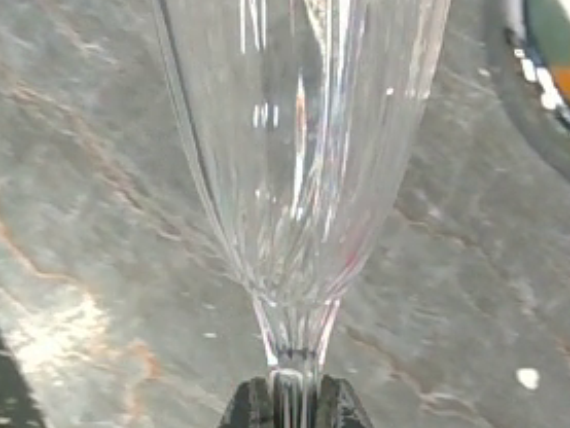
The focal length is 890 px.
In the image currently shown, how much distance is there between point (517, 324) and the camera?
0.304 m

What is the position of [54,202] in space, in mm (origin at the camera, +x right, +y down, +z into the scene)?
(-82, -3, 323)

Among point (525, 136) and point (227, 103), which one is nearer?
point (227, 103)

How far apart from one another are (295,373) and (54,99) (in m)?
0.235

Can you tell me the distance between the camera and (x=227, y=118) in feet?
0.399

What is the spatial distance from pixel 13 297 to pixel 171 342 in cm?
5.9

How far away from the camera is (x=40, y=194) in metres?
0.324

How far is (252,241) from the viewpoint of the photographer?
122 millimetres

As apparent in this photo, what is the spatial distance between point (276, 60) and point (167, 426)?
20.6 centimetres

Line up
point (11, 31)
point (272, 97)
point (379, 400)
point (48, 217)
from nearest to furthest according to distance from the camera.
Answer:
1. point (272, 97)
2. point (379, 400)
3. point (48, 217)
4. point (11, 31)

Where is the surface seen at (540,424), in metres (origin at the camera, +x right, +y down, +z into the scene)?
(0.086, 0.071, 0.293)

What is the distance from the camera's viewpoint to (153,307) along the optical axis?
1.017ft

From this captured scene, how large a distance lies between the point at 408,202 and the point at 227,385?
91 millimetres

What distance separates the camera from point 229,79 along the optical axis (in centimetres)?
12.1

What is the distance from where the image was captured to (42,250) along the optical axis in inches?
12.51

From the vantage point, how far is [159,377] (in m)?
0.303

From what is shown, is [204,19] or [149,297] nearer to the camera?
[204,19]

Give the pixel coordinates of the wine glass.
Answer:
(303, 44)
